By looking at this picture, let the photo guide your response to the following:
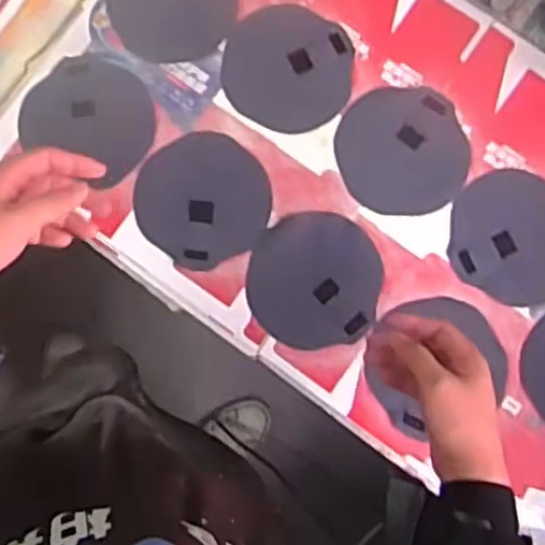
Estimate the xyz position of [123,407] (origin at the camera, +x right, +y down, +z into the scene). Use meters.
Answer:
(-0.142, 0.127, 0.743)

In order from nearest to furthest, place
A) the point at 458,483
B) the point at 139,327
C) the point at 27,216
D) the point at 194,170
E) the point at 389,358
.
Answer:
the point at 27,216 → the point at 458,483 → the point at 389,358 → the point at 194,170 → the point at 139,327

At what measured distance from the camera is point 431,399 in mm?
664

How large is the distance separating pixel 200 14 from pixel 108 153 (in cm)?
19.6

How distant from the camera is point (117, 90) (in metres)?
0.873

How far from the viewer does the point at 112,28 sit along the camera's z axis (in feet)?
2.890

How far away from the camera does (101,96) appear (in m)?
0.872

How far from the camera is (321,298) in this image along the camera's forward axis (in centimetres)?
88.2

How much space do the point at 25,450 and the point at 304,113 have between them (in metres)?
0.478

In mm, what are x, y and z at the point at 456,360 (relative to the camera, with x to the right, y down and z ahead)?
(158, 75, 706)

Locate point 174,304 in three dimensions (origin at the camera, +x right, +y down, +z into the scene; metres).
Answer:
(-0.111, 0.035, 0.876)

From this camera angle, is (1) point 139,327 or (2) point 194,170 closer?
(2) point 194,170

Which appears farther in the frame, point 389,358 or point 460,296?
point 460,296

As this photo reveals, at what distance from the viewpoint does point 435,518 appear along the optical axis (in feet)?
2.101

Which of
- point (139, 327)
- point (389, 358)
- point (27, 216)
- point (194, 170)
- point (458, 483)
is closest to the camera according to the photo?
point (27, 216)

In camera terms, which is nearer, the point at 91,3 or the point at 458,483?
the point at 458,483

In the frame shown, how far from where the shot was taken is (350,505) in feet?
2.846

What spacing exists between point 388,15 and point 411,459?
0.501 m

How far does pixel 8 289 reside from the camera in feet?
5.179

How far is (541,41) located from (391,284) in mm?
354

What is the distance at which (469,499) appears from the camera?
644mm

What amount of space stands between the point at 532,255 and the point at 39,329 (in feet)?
3.482

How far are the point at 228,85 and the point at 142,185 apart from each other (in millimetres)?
154
